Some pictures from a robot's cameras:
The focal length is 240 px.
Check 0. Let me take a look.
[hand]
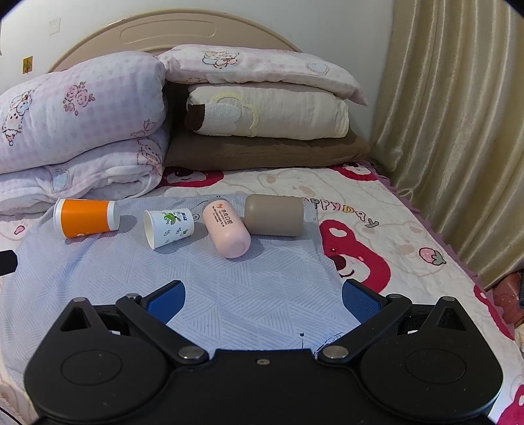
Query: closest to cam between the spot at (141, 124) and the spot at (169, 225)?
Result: the spot at (169, 225)
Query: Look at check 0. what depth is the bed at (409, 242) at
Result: roughly 0.525 m
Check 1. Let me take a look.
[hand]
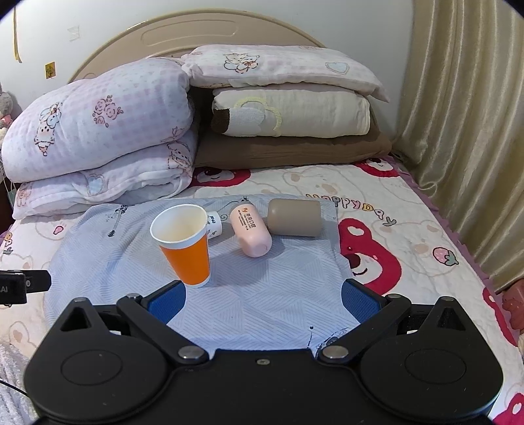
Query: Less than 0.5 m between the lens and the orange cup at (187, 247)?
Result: yes
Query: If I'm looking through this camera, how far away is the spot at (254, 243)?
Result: roughly 0.432 m
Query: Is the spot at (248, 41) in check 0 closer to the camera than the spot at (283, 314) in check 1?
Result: no
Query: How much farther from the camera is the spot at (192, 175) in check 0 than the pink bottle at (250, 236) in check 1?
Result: 0.226 m
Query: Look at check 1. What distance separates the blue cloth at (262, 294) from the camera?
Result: roughly 0.404 m
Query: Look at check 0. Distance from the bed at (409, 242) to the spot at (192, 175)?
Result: roughly 0.615 m
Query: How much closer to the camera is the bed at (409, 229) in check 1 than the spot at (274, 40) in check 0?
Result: 0.243 m
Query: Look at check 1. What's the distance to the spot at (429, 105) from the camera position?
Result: roughly 0.860 m
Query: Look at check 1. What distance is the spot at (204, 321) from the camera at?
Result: roughly 0.366 m
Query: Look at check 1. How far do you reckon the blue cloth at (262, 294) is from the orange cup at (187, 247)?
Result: roughly 0.157 m
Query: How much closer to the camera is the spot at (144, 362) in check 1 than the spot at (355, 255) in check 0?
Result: 0.431 m
